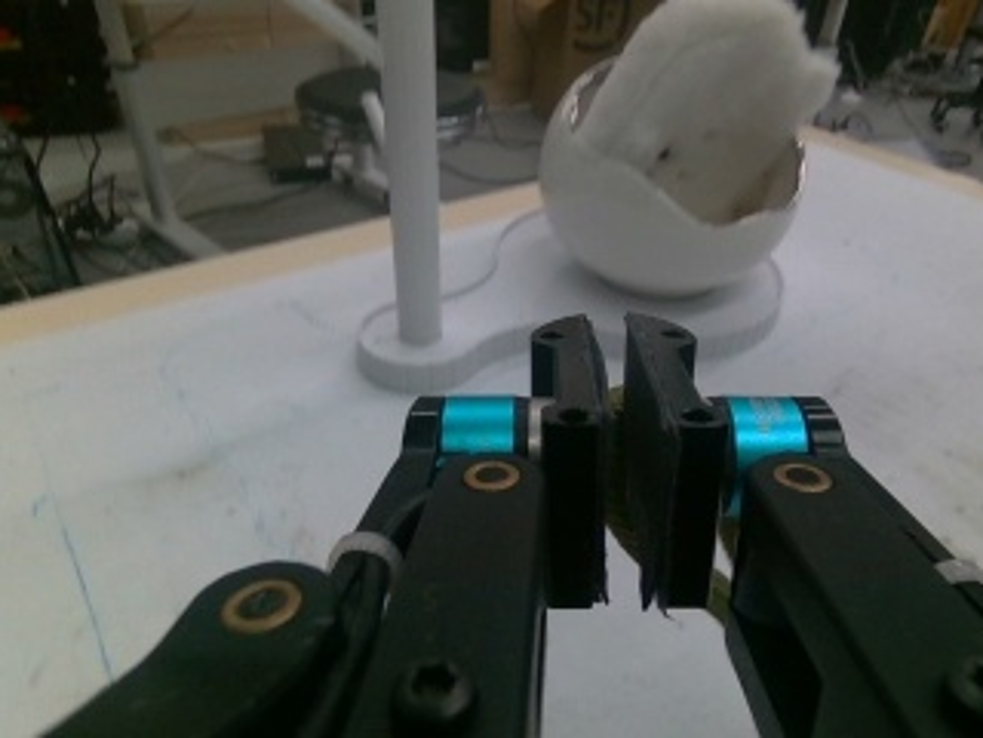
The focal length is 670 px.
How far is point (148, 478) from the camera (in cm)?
24.8
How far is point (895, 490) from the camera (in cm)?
27.3
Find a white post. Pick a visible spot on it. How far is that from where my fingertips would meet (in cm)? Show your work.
Where the fingertips would meet: pixel (604, 413), depth ~ 11.4 cm
White post: pixel (422, 315), depth ~ 30.2 cm
Forward = object depth - fingertip depth = 30.2 - 11.4 = 18.8 cm
Right of the fingertips ~ -6.6 cm
Down from the fingertips ~ -3.2 cm
Straight-line distance = sqrt(forward**2 + right**2 + down**2) = sqrt(18.8**2 + (-6.6)**2 + (-3.2)**2) = 20.2 cm
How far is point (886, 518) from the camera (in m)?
0.066
